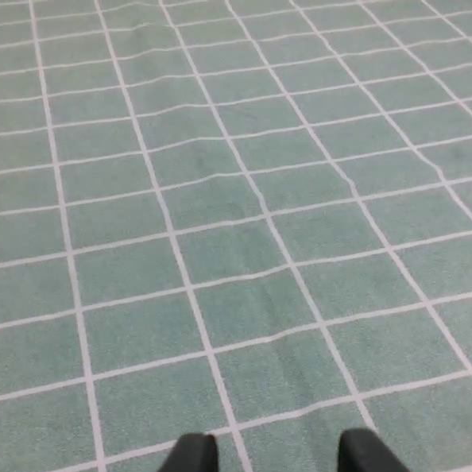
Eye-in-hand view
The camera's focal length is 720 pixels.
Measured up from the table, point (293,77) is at 0.0cm.
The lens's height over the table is 21.6cm.
